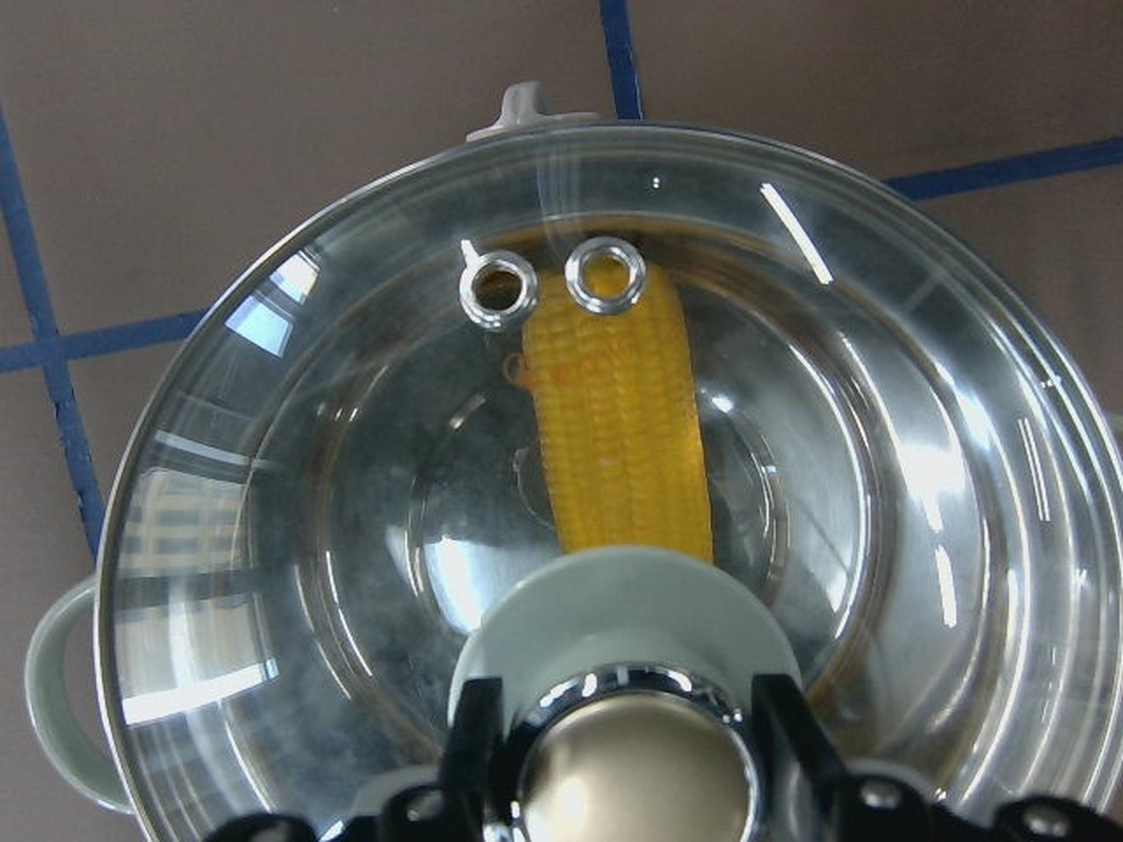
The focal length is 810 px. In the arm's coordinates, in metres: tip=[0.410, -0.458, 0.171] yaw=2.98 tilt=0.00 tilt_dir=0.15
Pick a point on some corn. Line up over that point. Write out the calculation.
Corn: at (609, 378)
Going straight down, the gripper lands at: (626, 720)
Offset right in the image ≈ 0.002 m
Offset up in the image ≈ 0.064 m
Image right, in the arm's axes = (cos(yaw), sin(yaw)) = (cos(2.98), sin(2.98)) = (-0.987, 0.161)
Image up, in the arm's axes = (-sin(yaw), cos(yaw)) = (-0.161, -0.987)
Move = offset right · image right + offset up · image up = 0.002 · (-0.987, 0.161) + 0.064 · (-0.161, -0.987) = (-0.012, -0.063) m
New position = tip + move = (0.410, -0.458) + (-0.012, -0.063) = (0.398, -0.521) m
Length of the move = √((-0.012)² + (-0.063)²) = 0.064 m
Already lined up (within 0.02 m)? 0.064 ≥ 0.02, so no
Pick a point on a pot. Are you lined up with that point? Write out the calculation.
Pot: at (334, 490)
Going straight down, the gripper lands at: (626, 720)
Offset right in the image ≈ -0.079 m
Offset up in the image ≈ 0.033 m
Image right, in the arm's axes = (cos(yaw), sin(yaw)) = (cos(2.98), sin(2.98)) = (-0.987, 0.161)
Image up, in the arm's axes = (-sin(yaw), cos(yaw)) = (-0.161, -0.987)
Move = offset right · image right + offset up · image up = -0.079 · (-0.987, 0.161) + 0.033 · (-0.161, -0.987) = (0.073, -0.045) m
New position = tip + move = (0.410, -0.458) + (0.073, -0.045) = (0.483, -0.503) m
Length of the move = √(0.073² + (-0.045)²) = 0.086 m
Lined up (within 0.02 m)? 0.086 ≥ 0.02, so no
